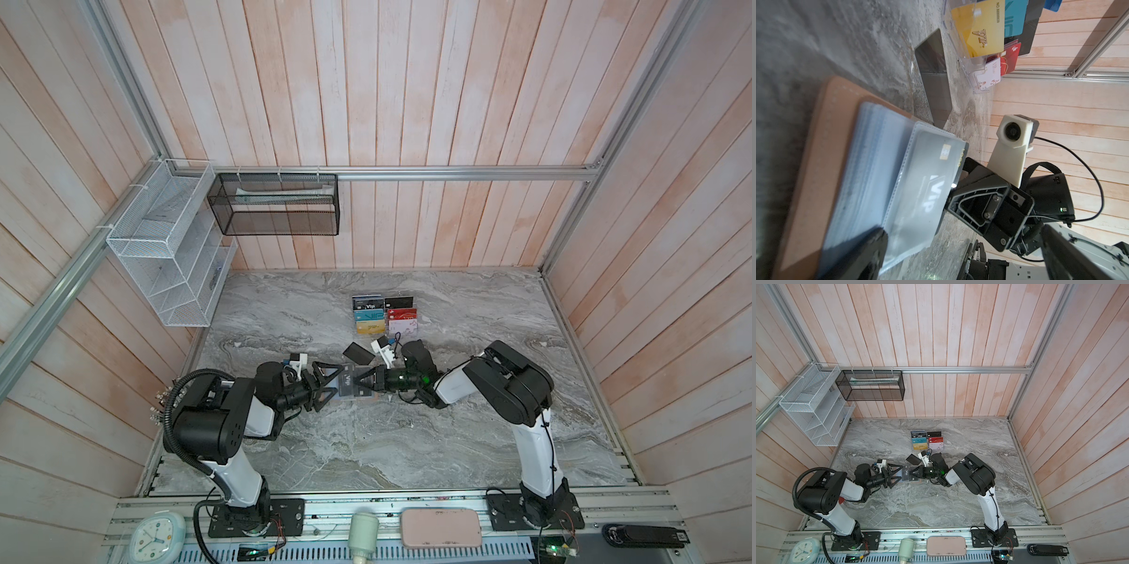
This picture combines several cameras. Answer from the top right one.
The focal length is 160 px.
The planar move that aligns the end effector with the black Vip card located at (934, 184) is 1.9 centimetres to the left and 0.9 centimetres up.
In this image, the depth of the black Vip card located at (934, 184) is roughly 11.9 centimetres.
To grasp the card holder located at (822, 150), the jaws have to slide left.
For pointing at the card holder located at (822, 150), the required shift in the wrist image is up.
